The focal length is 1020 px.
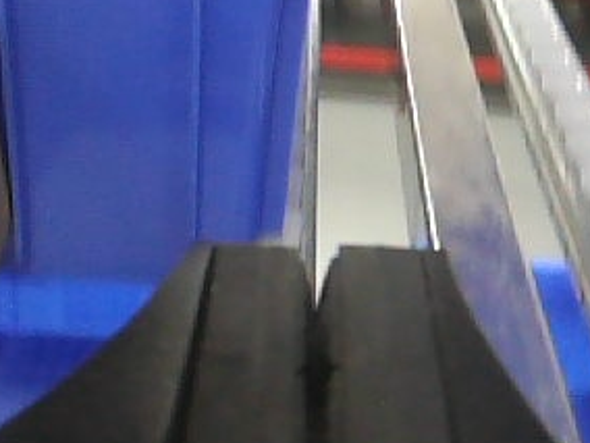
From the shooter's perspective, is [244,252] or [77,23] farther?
[77,23]

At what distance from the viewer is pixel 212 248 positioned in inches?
4.72

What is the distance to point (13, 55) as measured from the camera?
1.148 feet

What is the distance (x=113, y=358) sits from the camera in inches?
3.71

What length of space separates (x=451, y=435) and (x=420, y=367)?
0.011 metres

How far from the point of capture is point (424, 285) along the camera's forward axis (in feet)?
0.359

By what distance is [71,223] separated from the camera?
0.403m

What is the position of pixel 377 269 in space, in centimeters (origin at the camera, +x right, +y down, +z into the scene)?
(0.9, 0.5, 11.2)

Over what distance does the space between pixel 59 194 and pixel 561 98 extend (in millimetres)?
330

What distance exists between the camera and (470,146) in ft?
1.561

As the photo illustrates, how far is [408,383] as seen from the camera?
93 millimetres

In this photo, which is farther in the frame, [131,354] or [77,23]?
[77,23]

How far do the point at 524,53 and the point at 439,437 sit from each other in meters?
0.605

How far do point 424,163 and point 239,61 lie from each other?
0.128 meters

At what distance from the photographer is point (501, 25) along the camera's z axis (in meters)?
0.704

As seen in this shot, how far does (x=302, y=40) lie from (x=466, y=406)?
26.0 cm

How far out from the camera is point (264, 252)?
0.389ft

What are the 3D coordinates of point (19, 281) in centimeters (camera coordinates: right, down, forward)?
(-11.5, 2.5, 43.4)

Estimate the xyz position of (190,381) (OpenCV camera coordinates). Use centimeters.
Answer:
(-0.9, 1.4, 9.3)

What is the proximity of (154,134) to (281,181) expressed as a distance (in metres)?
0.050
